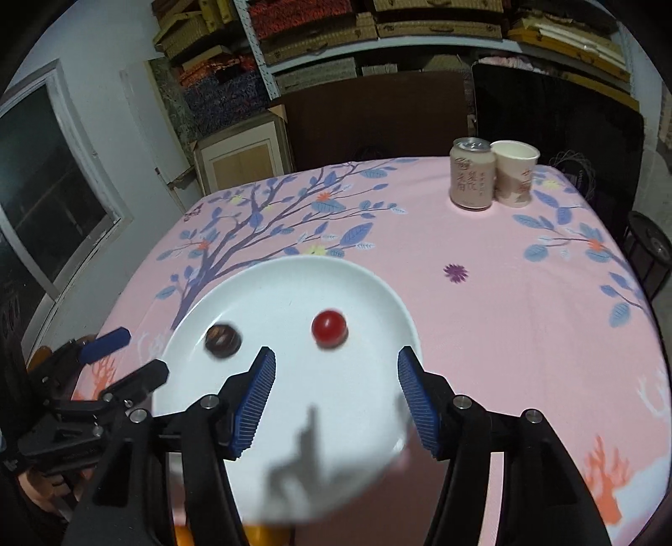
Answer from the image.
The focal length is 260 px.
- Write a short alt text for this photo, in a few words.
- Gripper over a white plate on a pink tablecloth
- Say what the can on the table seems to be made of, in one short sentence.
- The can seems to be made of metal.
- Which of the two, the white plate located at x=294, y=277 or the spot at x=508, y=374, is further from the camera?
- the white plate located at x=294, y=277
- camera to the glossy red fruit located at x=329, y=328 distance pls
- about 21.3 cm
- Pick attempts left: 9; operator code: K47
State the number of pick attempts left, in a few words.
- 9 pick attempts
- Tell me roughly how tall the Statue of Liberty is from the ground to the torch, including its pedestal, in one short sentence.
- It is about 93 metres tall from the ground to the torch.
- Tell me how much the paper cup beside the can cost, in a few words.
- Can't tell from the photo.
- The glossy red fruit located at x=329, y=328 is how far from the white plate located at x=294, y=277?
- about 8.7 cm
